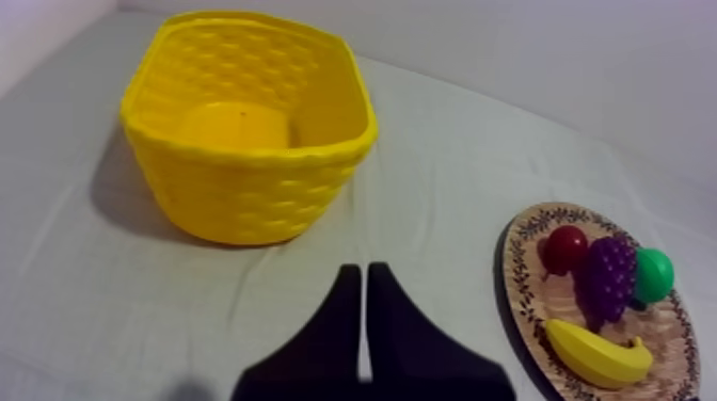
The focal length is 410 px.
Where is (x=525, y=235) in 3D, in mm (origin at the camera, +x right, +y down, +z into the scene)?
(189, 36, 438)

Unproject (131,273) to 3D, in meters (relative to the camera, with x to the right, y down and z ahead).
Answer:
(-0.178, 0.055, 0.286)

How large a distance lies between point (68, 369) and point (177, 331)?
8.9 cm

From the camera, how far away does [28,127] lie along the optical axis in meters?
0.352

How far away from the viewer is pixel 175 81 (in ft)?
1.229

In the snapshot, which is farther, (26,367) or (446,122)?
(446,122)

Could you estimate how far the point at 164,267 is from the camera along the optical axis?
11.85 inches

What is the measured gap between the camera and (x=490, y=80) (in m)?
0.691

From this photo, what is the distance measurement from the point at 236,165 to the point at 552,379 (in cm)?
30.5

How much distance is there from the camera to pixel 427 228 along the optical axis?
1.383 ft

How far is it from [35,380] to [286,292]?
0.210 meters

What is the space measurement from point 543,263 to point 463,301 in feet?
0.399

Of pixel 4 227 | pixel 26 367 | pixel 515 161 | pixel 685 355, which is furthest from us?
pixel 515 161

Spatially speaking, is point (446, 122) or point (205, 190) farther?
point (446, 122)

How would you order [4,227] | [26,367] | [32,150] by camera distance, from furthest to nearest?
1. [32,150]
2. [4,227]
3. [26,367]

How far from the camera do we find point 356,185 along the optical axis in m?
0.443

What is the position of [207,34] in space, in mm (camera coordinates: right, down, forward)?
(-155, -175, 380)

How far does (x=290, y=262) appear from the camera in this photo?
1.124 ft

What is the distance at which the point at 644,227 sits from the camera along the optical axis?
0.568 meters

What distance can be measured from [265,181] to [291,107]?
21.5 cm

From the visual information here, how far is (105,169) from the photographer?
0.351 metres

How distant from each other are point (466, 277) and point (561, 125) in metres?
0.517

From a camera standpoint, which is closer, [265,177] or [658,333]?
[265,177]
